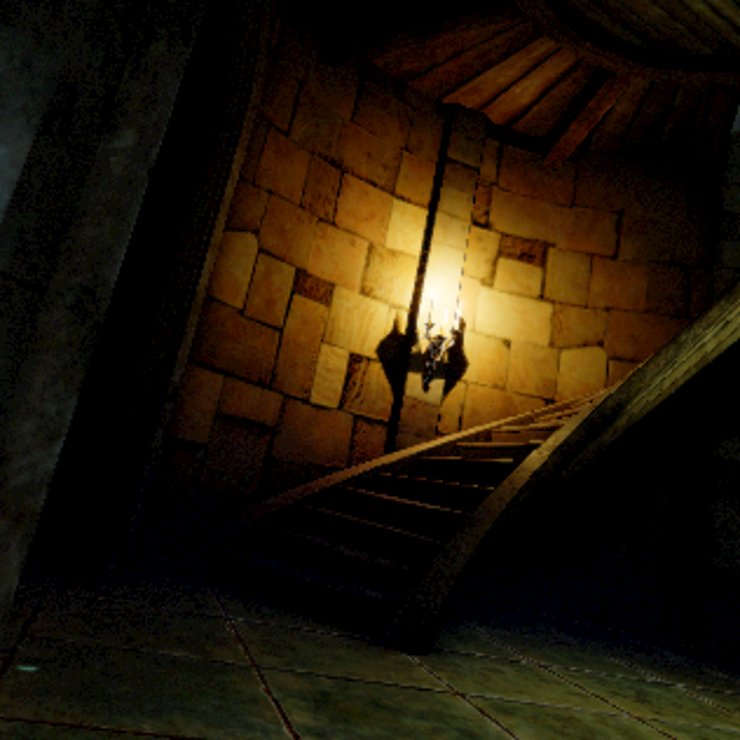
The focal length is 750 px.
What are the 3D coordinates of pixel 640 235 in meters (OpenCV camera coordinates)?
(3.46, -1.75, 9.31)

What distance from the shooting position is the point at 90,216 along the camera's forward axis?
788mm

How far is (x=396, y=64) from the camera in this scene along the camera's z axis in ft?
27.5

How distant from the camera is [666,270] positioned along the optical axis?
9165 mm

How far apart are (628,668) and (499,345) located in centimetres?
373

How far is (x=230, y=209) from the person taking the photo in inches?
276

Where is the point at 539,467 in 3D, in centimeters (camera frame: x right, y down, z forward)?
(135, 71, 616)

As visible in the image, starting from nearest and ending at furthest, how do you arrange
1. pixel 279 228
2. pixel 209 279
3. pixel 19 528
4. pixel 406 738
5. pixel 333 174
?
pixel 19 528, pixel 406 738, pixel 209 279, pixel 279 228, pixel 333 174

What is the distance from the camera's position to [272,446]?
774 cm

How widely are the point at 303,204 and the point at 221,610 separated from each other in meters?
4.08

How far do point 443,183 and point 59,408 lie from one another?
8494 mm

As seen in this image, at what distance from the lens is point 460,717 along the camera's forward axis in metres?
4.00

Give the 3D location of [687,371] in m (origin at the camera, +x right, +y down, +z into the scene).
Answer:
(2.76, -0.04, 6.55)

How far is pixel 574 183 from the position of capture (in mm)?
9466

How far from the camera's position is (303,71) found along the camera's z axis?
25.1 feet

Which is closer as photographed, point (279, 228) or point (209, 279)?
point (209, 279)

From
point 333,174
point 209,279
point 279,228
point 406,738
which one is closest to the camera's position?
point 406,738

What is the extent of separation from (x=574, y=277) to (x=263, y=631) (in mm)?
5983

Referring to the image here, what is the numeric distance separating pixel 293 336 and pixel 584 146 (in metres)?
4.75

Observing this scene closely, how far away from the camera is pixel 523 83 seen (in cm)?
825

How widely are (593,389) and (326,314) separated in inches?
133

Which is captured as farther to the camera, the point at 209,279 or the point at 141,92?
the point at 209,279
